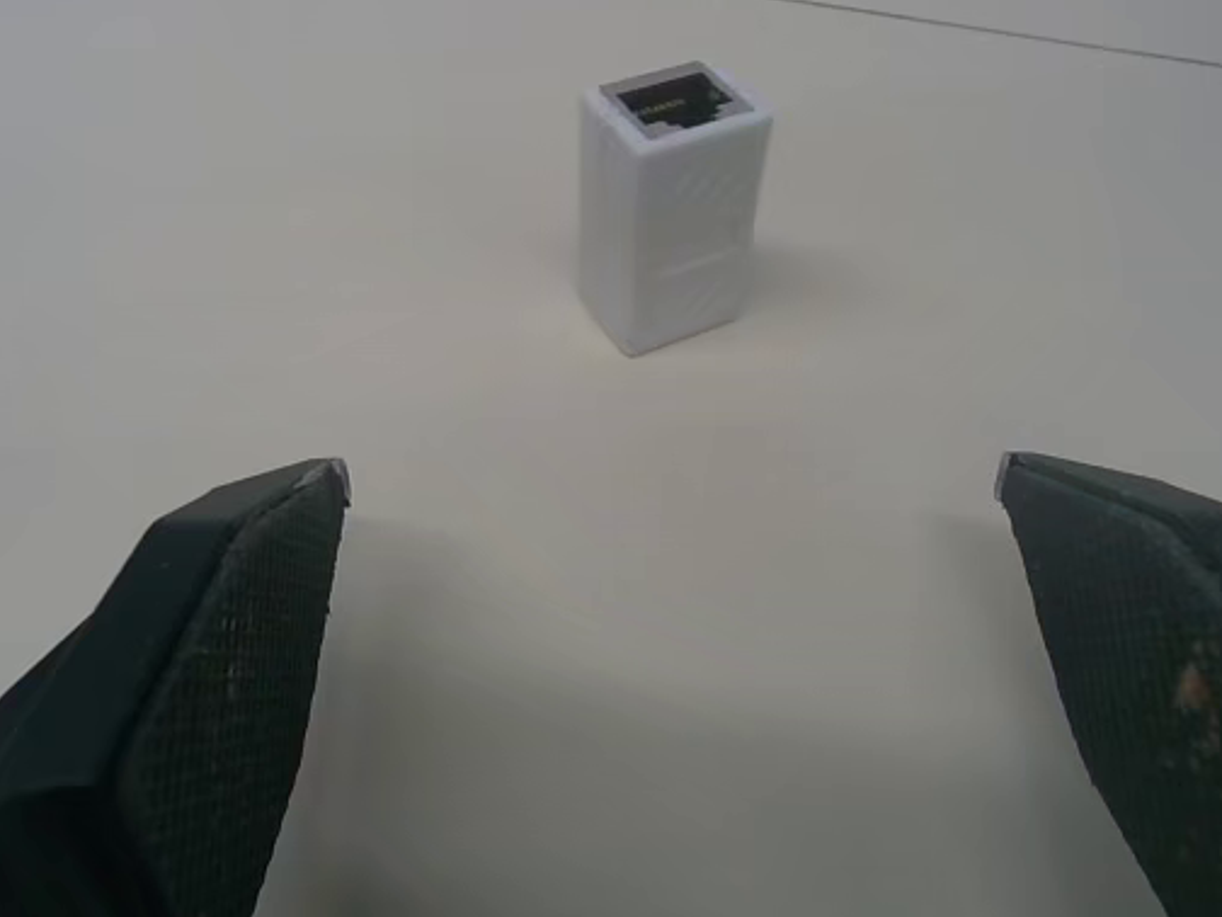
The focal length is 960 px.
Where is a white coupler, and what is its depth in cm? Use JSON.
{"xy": [667, 214], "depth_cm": 11.7}
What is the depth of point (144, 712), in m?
0.059
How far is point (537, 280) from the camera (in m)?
0.137
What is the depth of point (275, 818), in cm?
7.4
